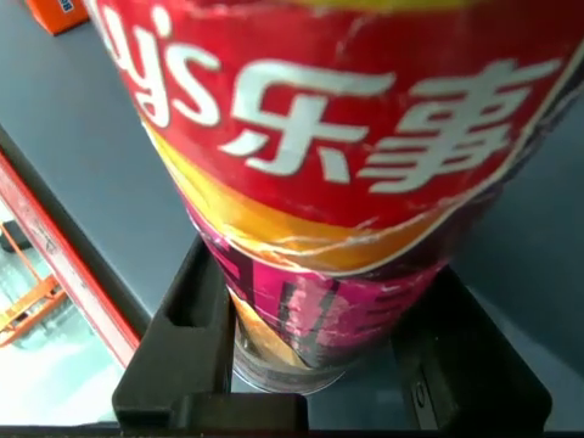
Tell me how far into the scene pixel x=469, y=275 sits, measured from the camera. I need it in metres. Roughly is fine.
Approximately 0.22 m

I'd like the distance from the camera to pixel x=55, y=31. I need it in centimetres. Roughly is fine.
Approximately 29 cm

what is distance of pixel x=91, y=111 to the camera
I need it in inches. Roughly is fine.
Approximately 11 in

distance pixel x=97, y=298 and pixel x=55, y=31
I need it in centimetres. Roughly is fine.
Approximately 21 cm

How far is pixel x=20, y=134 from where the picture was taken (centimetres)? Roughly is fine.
Approximately 26 cm

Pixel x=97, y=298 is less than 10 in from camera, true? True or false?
True

